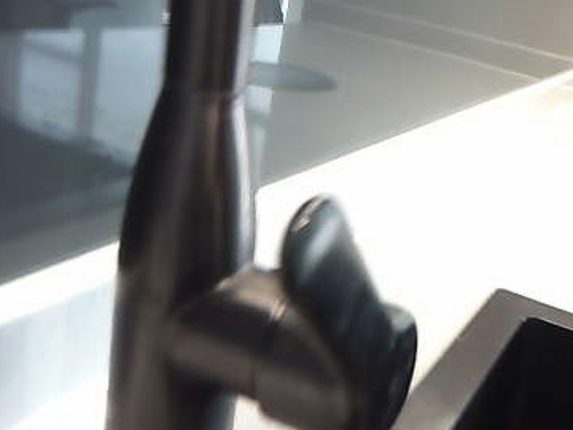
In terms of distance to the camera, which is greater: the lever at (343, 320) or pixel (188, 304)? pixel (188, 304)
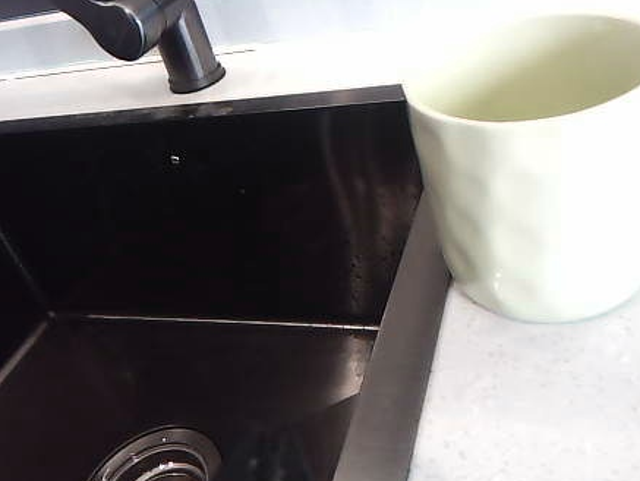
In terms of distance to the camera, which is greater: the mug at (547, 159) or pixel (249, 18)? pixel (249, 18)
